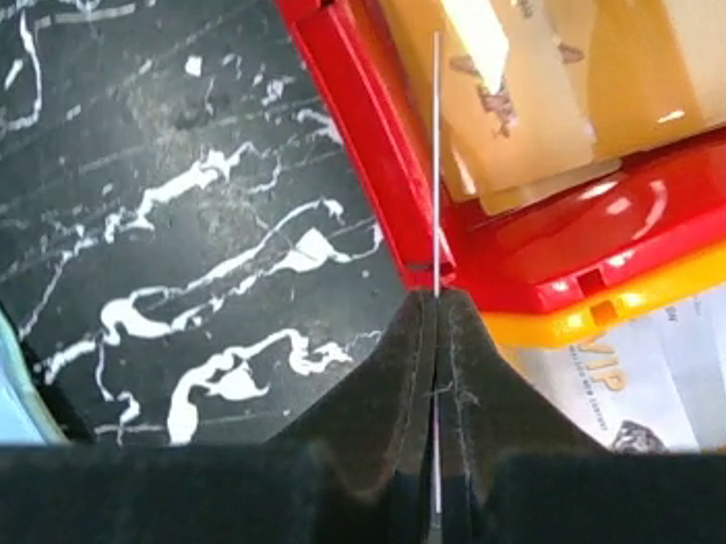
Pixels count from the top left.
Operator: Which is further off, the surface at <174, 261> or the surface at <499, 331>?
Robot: Of the surface at <174, 261> and the surface at <499, 331>, the more remote from the camera is the surface at <174, 261>.
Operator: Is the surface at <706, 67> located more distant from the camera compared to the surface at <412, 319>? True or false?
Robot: true
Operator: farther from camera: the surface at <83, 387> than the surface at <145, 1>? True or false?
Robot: true
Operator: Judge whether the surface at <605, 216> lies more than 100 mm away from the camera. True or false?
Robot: true
